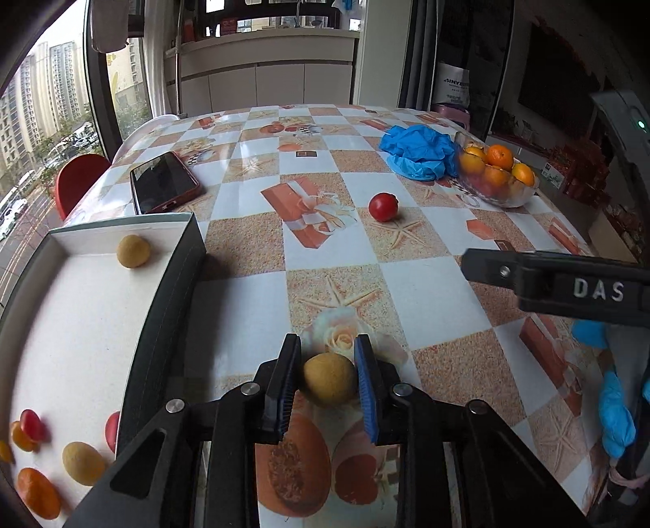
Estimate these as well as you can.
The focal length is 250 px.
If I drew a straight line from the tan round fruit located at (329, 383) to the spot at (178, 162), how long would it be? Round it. They're about 0.32 m apart.
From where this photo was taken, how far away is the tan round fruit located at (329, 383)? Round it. Estimated at 0.10 m.
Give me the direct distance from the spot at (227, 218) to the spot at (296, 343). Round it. Roughly 0.14 m in a straight line.
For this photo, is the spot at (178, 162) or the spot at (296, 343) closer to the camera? I'd say the spot at (296, 343).
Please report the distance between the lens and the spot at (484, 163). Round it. Roughly 0.21 m.
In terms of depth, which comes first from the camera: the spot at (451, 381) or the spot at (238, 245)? That's the spot at (451, 381).
